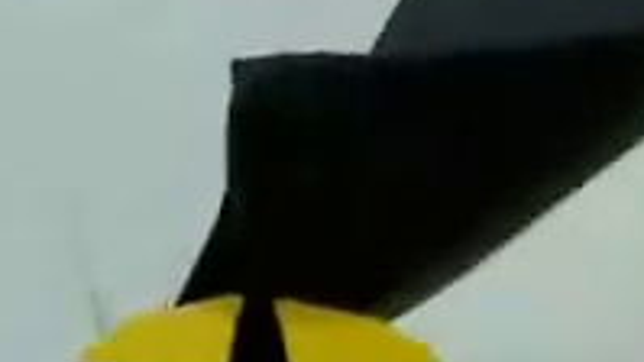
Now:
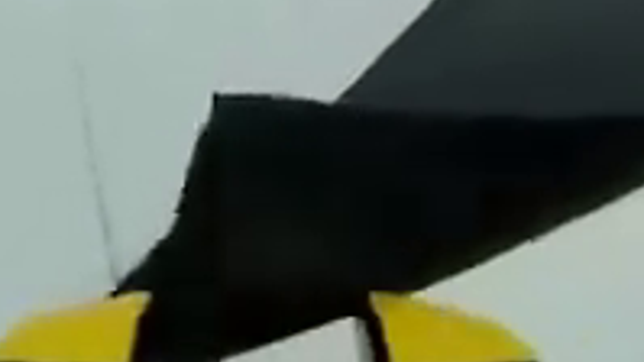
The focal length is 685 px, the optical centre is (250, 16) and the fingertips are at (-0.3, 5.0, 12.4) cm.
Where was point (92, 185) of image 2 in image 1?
[104, 183]
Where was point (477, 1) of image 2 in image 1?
out of view
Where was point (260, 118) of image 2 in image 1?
[291, 77]
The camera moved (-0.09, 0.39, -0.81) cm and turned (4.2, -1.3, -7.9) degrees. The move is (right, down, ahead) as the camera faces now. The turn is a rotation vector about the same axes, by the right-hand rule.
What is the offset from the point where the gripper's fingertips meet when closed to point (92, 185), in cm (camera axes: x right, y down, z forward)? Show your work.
Same point in image 1: (104, 183)
Lens distortion: too large to triangulate
Depth by eye ≈ 19.4 cm
Right of the camera ≈ -4.7 cm
Down from the camera ≈ 5.0 cm
From the fingertips = (right, down, depth) − fingertips = (-4.7, 5.0, 19.4) − (-0.3, 5.0, 12.4) = (-4.4, 0.0, 7.0) cm
If I closed now, would that point be between the fingertips? no
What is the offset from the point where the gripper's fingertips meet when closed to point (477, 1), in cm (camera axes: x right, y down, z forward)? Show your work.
Same point in image 1: out of view, so can't triangulate
Depth by eye ≈ 25.6 cm
Right of the camera ≈ 8.8 cm
Down from the camera ≈ -0.6 cm
From the fingertips = (right, down, depth) − fingertips = (8.8, -0.6, 25.6) − (-0.3, 5.0, 12.4) = (9.1, -5.6, 13.2) cm
If I closed now, would that point be between the fingertips? no
